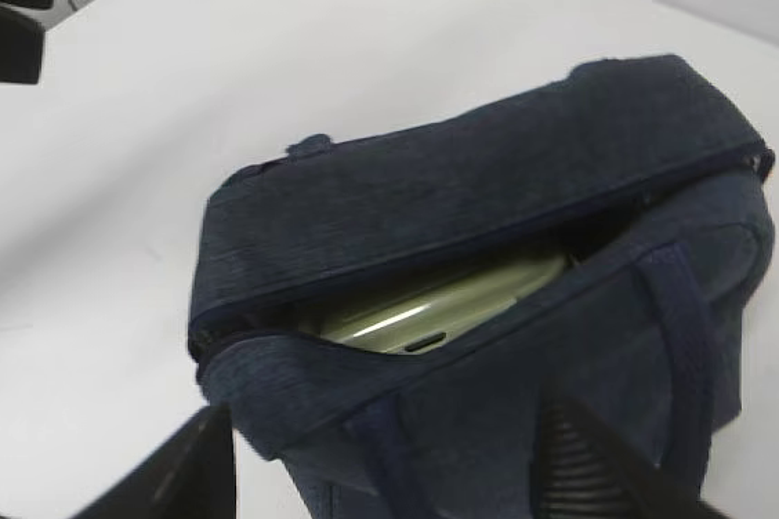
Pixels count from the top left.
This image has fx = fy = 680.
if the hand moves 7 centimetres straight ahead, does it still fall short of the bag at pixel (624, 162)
yes
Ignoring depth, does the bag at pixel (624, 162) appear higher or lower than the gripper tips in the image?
higher
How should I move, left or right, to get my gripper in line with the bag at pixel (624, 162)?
right
